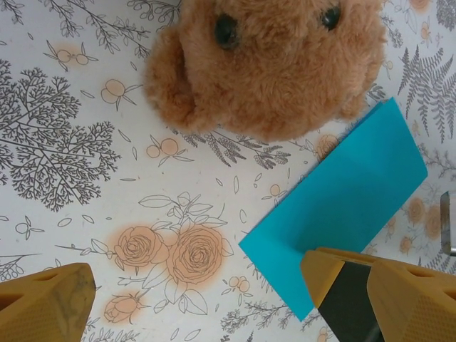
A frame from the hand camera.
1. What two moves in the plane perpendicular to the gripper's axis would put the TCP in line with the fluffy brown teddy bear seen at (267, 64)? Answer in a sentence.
To line the gripper up with the fluffy brown teddy bear seen at (267, 64) in its own frame, it should move 0.017 m right and 0.061 m up.
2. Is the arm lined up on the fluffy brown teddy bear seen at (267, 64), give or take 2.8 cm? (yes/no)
no
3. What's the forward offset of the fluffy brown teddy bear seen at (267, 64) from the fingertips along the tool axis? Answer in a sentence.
Moving straight along its axis, the tool tip reaches the level of the fluffy brown teddy bear seen at (267, 64) after 0.066 m.
